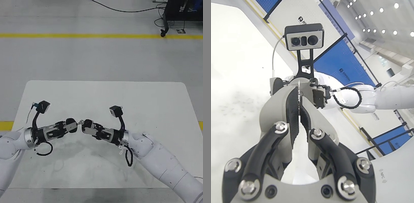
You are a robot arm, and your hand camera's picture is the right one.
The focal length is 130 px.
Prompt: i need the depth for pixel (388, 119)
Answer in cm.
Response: 412.1 centimetres

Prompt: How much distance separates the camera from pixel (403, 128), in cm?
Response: 402.6 centimetres

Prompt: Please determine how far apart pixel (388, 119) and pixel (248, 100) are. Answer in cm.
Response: 452.5 centimetres

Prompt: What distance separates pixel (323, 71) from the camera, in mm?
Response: 3437 millimetres

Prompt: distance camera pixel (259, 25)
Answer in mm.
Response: 2418 millimetres

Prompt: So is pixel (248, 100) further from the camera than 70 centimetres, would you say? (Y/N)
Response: N

